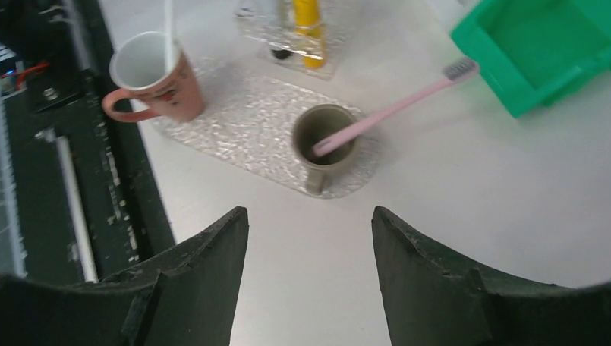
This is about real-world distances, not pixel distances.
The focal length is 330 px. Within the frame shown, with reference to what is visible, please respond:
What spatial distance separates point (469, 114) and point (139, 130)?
393 millimetres

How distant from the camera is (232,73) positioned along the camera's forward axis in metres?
0.413

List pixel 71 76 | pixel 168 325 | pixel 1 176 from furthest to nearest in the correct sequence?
pixel 71 76, pixel 1 176, pixel 168 325

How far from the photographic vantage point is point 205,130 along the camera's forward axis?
0.388m

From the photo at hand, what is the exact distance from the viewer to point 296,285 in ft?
1.048

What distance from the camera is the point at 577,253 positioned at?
29.8 centimetres

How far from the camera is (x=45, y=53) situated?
0.437 meters

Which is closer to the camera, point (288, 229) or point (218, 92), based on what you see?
point (288, 229)

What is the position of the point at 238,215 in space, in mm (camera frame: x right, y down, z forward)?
(-26, 17, 130)

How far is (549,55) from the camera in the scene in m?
0.367

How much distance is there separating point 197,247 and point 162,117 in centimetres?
35.0

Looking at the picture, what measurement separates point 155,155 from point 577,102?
1.571ft

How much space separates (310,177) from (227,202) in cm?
10.7

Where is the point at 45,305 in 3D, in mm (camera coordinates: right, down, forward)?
(-32, 16, 40)

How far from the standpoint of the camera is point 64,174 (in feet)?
1.273

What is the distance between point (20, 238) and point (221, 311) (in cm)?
39.0

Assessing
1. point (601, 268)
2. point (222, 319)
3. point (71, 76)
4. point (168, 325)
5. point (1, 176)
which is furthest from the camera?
point (71, 76)

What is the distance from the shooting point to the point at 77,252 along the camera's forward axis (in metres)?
0.353

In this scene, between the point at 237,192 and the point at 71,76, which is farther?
the point at 71,76

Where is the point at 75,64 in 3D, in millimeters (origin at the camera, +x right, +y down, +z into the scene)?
(-304, -144, 437)

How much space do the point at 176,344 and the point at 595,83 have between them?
47.0 cm

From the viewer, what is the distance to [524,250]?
11.98 inches

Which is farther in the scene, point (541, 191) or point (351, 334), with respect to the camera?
point (541, 191)
